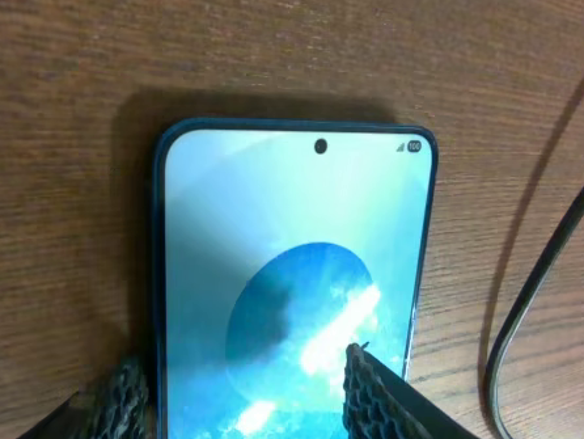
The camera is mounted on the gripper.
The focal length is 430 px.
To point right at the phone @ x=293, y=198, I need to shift 1.1cm right and 3.6cm up.
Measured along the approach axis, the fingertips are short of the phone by 1.7cm.
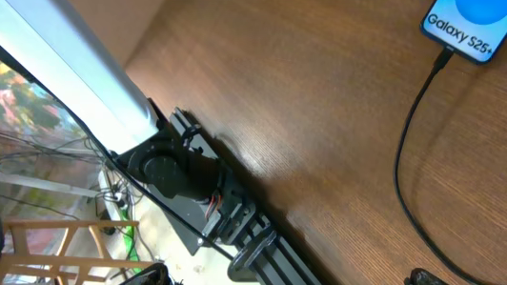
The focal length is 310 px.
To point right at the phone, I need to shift 16.5cm right and 7.6cm up.
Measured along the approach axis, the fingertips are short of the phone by 24.9cm.
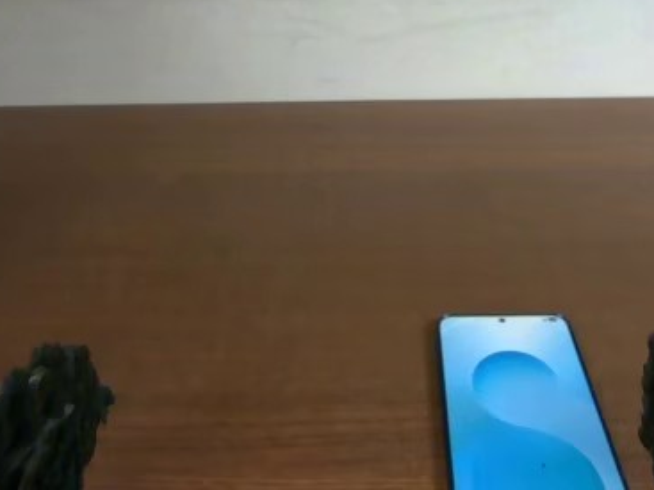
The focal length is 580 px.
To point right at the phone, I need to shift 7.1cm right and 15.6cm down.
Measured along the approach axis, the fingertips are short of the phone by 11.0cm.
